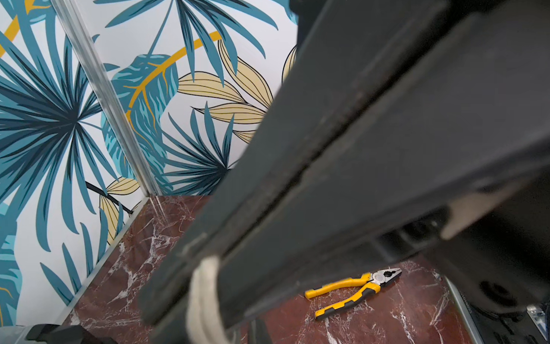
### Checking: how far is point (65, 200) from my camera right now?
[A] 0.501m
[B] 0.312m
[A] 0.501m

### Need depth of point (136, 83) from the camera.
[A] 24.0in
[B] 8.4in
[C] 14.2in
[A] 24.0in

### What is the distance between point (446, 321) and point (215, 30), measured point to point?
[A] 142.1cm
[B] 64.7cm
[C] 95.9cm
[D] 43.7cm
[B] 64.7cm

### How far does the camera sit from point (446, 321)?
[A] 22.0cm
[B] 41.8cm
[B] 41.8cm

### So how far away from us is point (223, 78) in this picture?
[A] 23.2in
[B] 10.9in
[A] 23.2in

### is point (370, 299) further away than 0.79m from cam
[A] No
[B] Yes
[A] No

